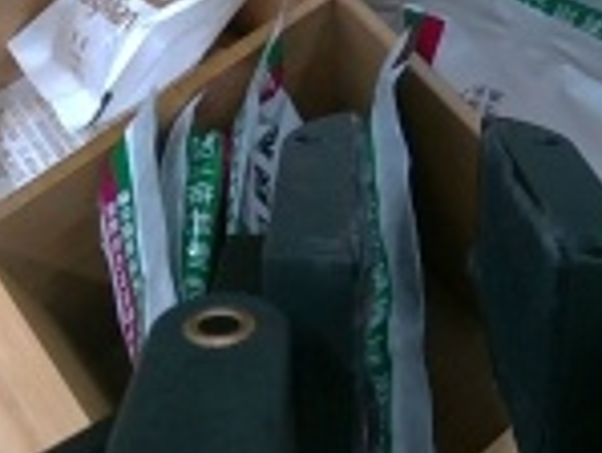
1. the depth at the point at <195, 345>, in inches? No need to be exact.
3in
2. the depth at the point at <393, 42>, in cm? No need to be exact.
14cm
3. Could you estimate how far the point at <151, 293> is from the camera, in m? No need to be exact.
0.12m
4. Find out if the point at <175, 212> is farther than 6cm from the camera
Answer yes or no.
yes
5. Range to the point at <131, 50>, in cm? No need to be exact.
16cm
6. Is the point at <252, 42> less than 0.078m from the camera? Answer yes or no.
no
